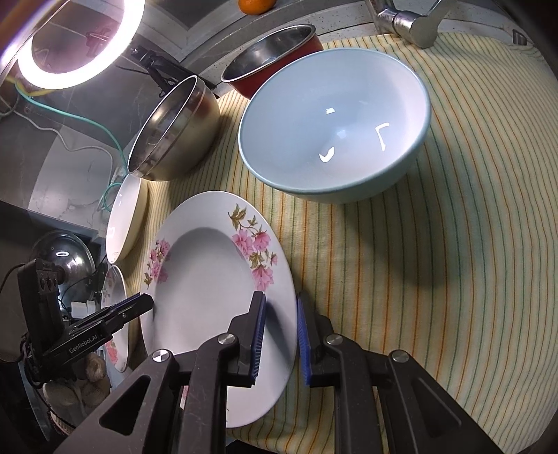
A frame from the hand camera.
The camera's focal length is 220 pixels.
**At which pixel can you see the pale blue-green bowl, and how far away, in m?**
column 334, row 129, 0.139 m

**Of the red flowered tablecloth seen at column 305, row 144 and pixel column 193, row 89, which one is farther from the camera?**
not found

